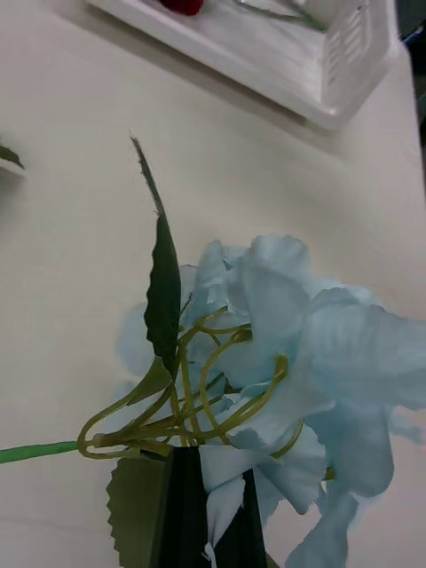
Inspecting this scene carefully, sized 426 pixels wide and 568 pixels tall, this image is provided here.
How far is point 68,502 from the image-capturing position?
0.740 ft

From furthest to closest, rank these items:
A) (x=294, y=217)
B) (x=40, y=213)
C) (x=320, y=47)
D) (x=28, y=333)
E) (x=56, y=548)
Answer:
(x=320, y=47) → (x=294, y=217) → (x=40, y=213) → (x=28, y=333) → (x=56, y=548)

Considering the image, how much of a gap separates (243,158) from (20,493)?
0.372m

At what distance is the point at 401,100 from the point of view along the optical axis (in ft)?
2.015

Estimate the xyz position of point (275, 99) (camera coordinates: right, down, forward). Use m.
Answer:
(0.082, -0.235, 0.440)

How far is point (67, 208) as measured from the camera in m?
0.299

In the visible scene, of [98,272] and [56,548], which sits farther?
[98,272]

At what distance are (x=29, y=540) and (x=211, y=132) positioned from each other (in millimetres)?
399

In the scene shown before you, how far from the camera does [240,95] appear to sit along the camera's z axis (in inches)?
17.53

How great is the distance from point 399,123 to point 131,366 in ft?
1.946

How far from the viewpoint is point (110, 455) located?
0.778 ft

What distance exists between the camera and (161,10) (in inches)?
17.10

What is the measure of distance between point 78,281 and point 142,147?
0.526 ft

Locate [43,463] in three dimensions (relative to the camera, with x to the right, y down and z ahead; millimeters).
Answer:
(-111, 119, 228)

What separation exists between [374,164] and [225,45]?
26.8 centimetres

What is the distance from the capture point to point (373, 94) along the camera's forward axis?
58.4 centimetres

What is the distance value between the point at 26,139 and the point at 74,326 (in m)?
0.176

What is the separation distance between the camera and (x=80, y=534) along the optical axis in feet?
0.727

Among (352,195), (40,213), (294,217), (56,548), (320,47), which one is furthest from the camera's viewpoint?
(320,47)

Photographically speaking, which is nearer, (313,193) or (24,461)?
(24,461)

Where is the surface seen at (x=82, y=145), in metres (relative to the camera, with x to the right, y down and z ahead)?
(-0.122, -0.131, 0.328)

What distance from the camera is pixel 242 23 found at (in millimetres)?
499

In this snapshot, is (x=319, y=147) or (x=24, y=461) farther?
(x=319, y=147)
